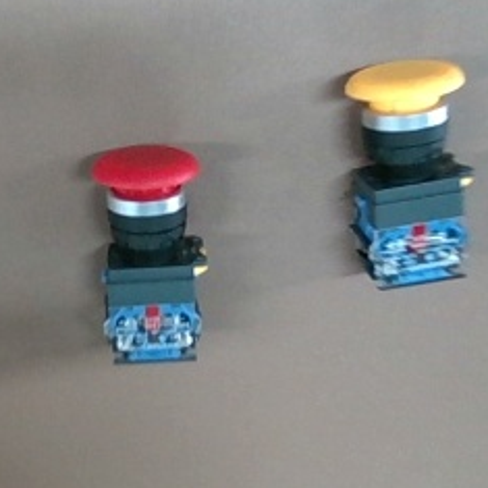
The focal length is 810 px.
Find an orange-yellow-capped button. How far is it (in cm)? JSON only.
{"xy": [410, 84], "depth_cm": 26.6}
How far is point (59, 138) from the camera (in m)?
0.301
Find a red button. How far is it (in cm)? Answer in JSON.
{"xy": [133, 171], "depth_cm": 28.1}
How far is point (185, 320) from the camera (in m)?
0.299
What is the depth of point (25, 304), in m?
0.325
